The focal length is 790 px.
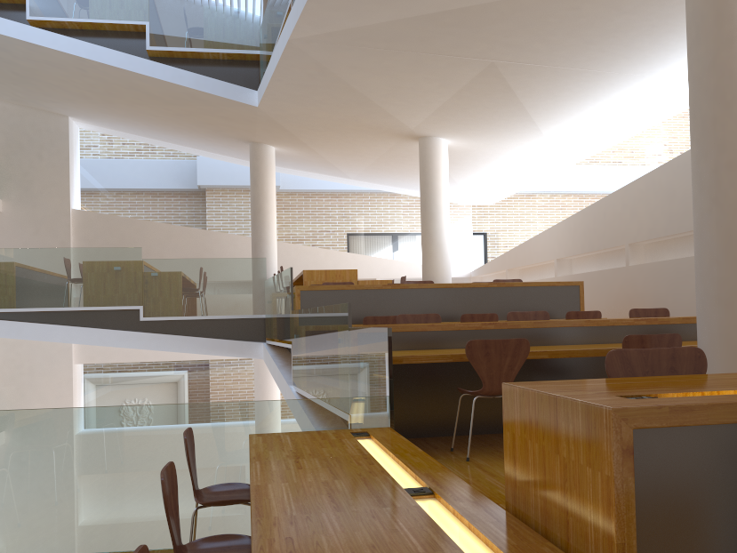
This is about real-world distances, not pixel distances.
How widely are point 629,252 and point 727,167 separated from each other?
505 centimetres

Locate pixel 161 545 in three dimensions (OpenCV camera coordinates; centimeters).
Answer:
(-110, 143, 418)

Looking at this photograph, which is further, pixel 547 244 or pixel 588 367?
pixel 547 244

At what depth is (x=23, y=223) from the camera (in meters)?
14.4

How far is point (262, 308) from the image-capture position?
419 inches

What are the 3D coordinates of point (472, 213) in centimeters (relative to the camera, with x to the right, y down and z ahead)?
(212, -127, 1600)

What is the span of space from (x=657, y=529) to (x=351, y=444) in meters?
2.16

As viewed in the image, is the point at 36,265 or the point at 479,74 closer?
the point at 479,74

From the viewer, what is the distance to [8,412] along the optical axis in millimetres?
4167

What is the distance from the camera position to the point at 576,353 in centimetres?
483

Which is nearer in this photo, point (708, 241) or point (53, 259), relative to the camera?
point (708, 241)

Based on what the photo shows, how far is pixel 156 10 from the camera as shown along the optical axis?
10.7 metres

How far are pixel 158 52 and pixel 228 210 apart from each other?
4909 millimetres

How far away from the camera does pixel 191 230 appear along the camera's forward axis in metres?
15.0

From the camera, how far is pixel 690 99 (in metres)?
4.51

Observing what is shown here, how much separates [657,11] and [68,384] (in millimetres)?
11807

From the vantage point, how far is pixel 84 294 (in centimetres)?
1032

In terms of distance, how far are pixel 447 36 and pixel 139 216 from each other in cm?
930

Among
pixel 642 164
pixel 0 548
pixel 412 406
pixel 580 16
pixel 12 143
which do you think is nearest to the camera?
pixel 0 548

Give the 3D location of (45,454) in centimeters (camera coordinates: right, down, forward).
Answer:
(-169, 93, 417)

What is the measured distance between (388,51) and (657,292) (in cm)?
388

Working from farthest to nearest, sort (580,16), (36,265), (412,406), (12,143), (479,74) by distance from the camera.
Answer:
(12,143), (36,265), (479,74), (580,16), (412,406)

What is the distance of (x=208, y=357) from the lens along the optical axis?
14.9 m
